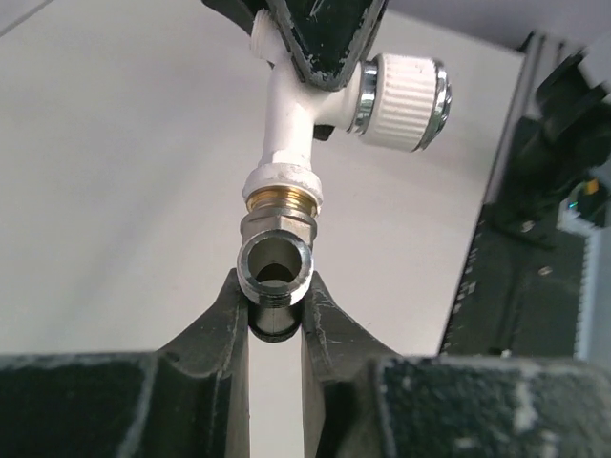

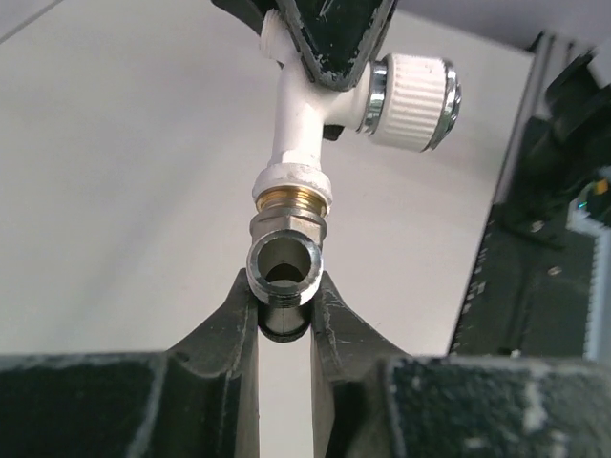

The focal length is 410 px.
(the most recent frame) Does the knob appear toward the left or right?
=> right
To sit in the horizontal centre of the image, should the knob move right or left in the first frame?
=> left
